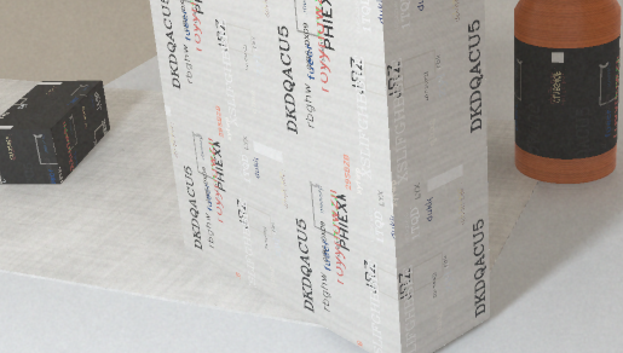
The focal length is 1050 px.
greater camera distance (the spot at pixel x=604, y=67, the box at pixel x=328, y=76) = spot at pixel x=604, y=67
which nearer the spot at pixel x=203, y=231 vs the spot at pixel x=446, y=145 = spot at pixel x=446, y=145
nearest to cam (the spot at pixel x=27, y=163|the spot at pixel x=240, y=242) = spot at pixel x=240, y=242
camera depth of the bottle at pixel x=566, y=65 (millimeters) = 555
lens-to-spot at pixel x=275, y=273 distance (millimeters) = 489
